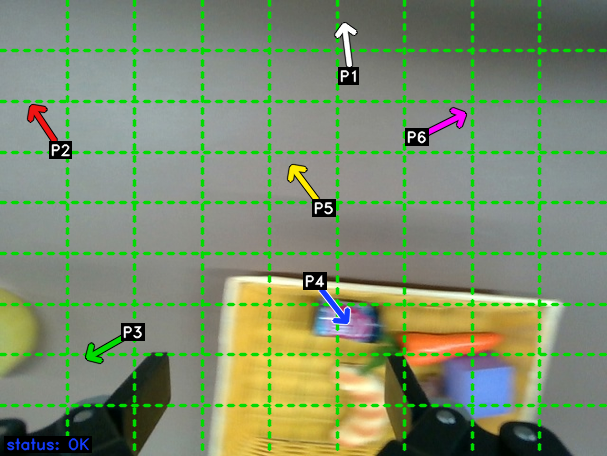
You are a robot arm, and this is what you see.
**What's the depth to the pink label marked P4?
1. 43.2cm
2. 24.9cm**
1

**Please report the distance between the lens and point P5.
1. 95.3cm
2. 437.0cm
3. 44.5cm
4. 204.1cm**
3

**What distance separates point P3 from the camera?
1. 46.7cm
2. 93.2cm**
1

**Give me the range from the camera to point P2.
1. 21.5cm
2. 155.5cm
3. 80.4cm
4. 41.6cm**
4

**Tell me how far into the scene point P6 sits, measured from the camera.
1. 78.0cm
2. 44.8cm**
2

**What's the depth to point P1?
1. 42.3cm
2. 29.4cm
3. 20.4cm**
1

